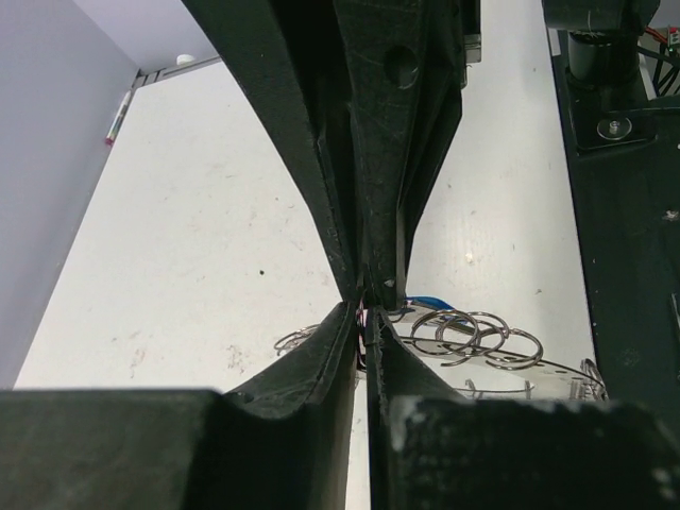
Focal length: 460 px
(1) What's the depth of point (102, 371) in this frame, in m?
Solution: Around 0.580 m.
(2) camera to point (679, 441) distance pls
[m]
Solution: Around 0.299 m.
(3) Tell me if point (645, 391) is farther away than point (237, 88).
Solution: No.
(4) Tell me how far into the scene point (185, 84) sits, measured from the camera. [m]
Solution: Around 0.820 m.
(5) Is the separation between point (547, 129) and the camera under 1 m?
Solution: Yes.
(6) i need the depth for point (99, 96)
[m]
Solution: Around 0.866 m.
(7) How far does point (102, 371) sit from point (679, 441), in m?
Solution: Around 0.596 m.
